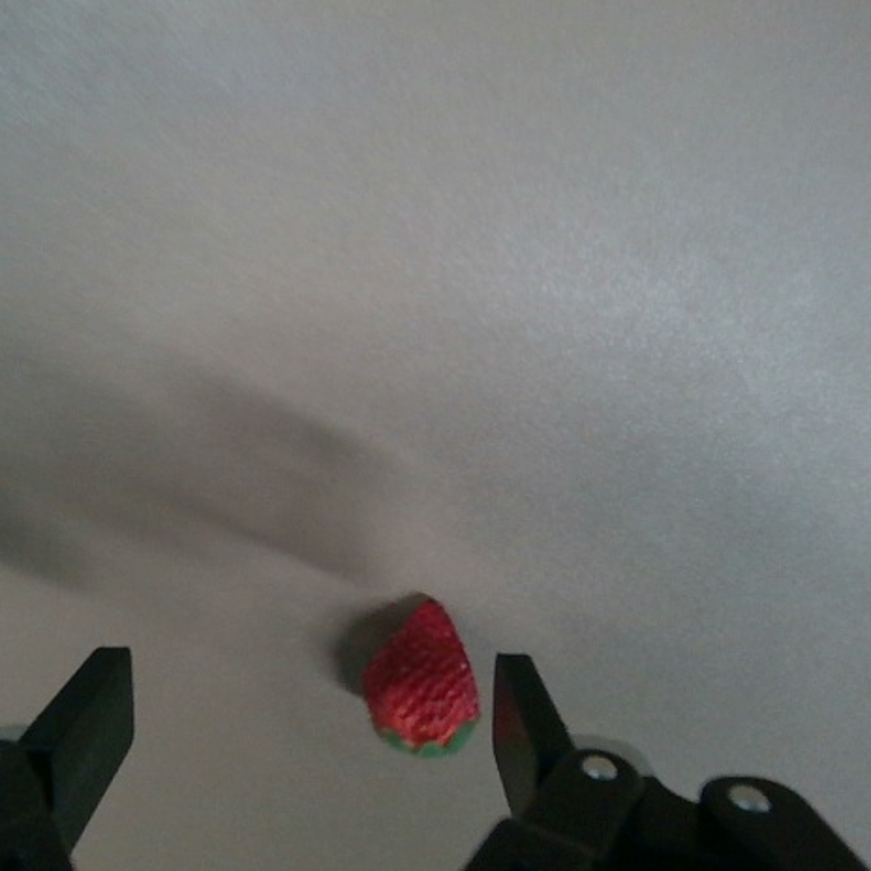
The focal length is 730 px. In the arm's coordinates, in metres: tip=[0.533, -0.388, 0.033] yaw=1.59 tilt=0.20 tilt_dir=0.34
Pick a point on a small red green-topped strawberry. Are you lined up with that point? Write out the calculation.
Small red green-topped strawberry: pixel (421, 682)
Spot straight below the gripper: (312, 616)
Offset right in the image ≈ 0.028 m
Offset up in the image ≈ -0.010 m
Image right, in the arm's axes = (cos(yaw), sin(yaw)) = (cos(1.59), sin(1.59)) = (-0.019, 1.000)
Image up, in the arm's axes = (-sin(yaw), cos(yaw)) = (-1.000, -0.019)
Move = offset right · image right + offset up · image up = 0.028 · (-0.019, 1.000) + (-0.010) · (-1.000, -0.019) = (0.009, 0.028) m
Target = tip + move = (0.533, -0.388) + (0.009, 0.028) = (0.542, -0.360) m
Distance to move = √(0.009² + 0.028²) = 0.029 m
Lined up (within 0.02 m)? 0.029 ≥ 0.02, so no
